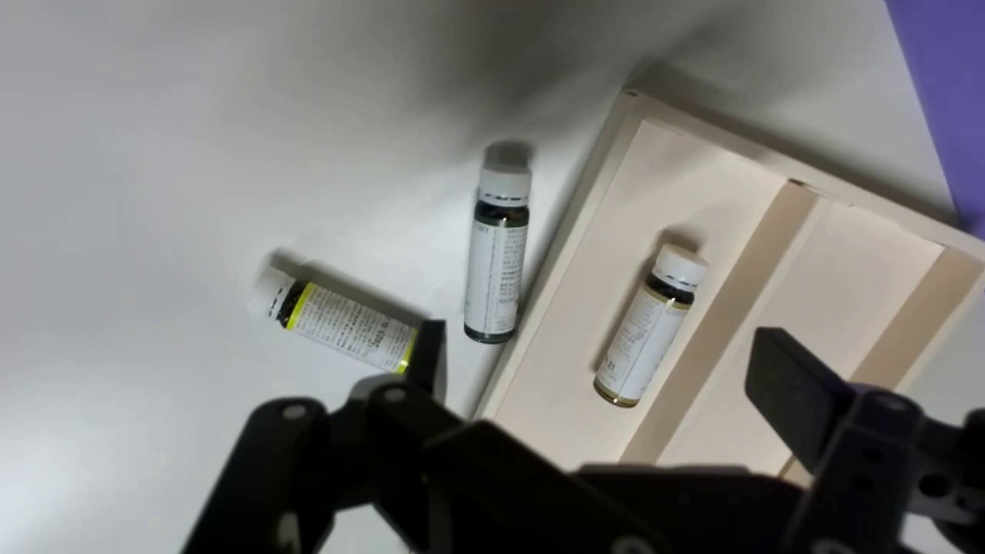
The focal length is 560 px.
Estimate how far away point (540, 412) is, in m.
0.296
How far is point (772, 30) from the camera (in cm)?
22.9
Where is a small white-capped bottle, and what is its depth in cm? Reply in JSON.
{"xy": [646, 335], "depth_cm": 25.5}
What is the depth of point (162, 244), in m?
0.257
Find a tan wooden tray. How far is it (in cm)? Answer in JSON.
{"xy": [569, 430], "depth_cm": 30.1}
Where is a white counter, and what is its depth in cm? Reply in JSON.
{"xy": [191, 169], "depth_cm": 24.4}
